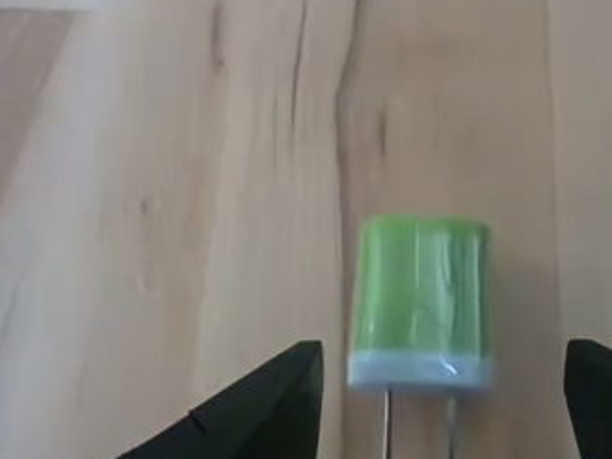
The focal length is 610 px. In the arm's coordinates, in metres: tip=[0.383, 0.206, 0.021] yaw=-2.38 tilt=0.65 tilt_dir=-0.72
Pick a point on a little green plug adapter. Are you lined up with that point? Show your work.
Little green plug adapter: pixel (426, 305)
Spot straight below the gripper: (450, 362)
Error right in the picture ≈ -0.004 m
Error up in the picture ≈ 0.011 m
Picture right, in the arm's axes = (cos(yaw), sin(yaw)) = (cos(-2.38), sin(-2.38)) = (-0.724, -0.690)
Picture up, in the arm's axes = (-sin(yaw), cos(yaw)) = (0.690, -0.724)
Move = error right * picture right + error up * picture up = -0.004 * (-0.724, -0.690) + 0.011 * (0.690, -0.724) = (0.010, -0.005) m
New position = tip + move = (0.383, 0.206) + (0.010, -0.005) = (0.393, 0.201) m
Length of the move = sqrt(0.010^2 + (-0.005)^2) = 0.011 m
Lined up (within 0.02 m)? 0.011 < 0.02, so yes
